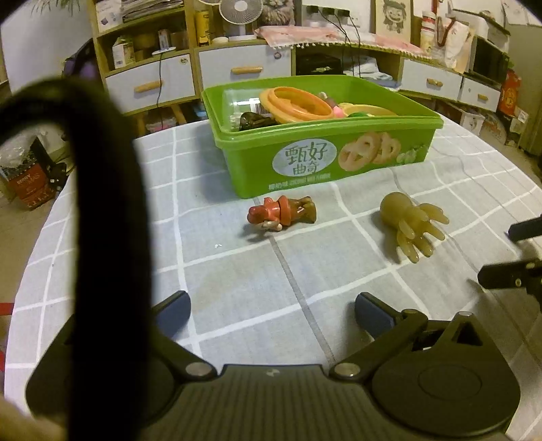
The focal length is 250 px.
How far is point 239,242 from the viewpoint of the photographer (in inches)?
7.35

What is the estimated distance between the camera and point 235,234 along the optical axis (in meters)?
0.19

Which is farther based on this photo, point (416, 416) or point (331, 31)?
point (331, 31)

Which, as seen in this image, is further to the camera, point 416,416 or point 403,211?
point 403,211

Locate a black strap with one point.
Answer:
(101, 220)

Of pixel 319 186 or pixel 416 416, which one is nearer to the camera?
pixel 416 416

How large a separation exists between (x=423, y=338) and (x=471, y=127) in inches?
68.70

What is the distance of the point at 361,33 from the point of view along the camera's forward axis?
2.844ft

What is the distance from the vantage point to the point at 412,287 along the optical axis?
0.15 meters

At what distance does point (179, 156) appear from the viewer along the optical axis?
29.4cm

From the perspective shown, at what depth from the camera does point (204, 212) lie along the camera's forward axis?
0.21 metres

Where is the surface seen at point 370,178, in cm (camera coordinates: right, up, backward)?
(9.5, 4.1, -22.7)

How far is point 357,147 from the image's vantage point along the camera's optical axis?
21.9 cm

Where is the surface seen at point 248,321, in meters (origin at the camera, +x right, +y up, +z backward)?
(-0.013, -0.059, -0.141)

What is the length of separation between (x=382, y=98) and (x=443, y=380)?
1.188 feet

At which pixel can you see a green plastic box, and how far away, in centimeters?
(305, 162), 21.3 centimeters

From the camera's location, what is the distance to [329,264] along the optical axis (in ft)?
0.56

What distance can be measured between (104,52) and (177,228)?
1.02 m

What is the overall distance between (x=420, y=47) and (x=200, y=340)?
1.63 m
